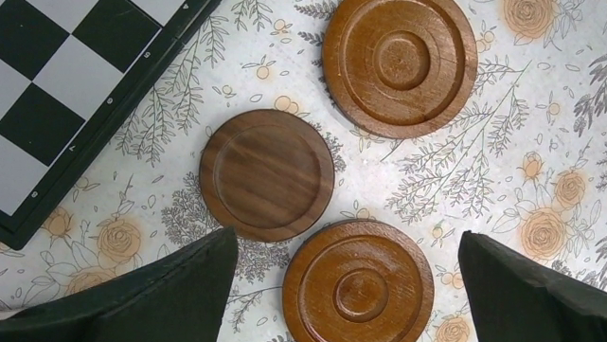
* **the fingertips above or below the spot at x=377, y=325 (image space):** Above
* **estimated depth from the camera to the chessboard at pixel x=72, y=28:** 235 millimeters
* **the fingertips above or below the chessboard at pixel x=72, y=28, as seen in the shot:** Below
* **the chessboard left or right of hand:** Left
